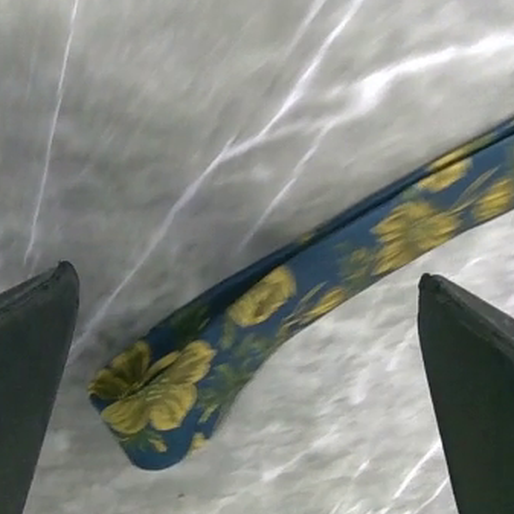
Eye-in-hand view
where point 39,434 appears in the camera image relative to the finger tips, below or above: below
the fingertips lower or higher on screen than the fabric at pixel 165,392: higher
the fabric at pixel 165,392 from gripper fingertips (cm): 5.8
